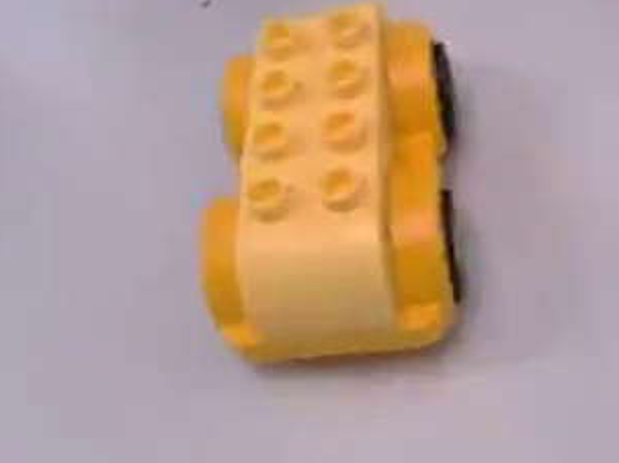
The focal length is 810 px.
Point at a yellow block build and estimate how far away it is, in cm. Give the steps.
Pixel: (328, 257)
Edges: (238, 185), (441, 178)
Apparent size = sqrt((441 - 238)**2 + (185 - 178)**2) = 203 px
Actual size ~ 4.5 cm
Distance from the camera = focal length * actual size / apparent size = 810 * 4.5 / 203 = 18.0 cm
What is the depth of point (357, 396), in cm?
19.1
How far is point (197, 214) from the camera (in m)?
0.231
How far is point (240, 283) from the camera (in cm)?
17.3
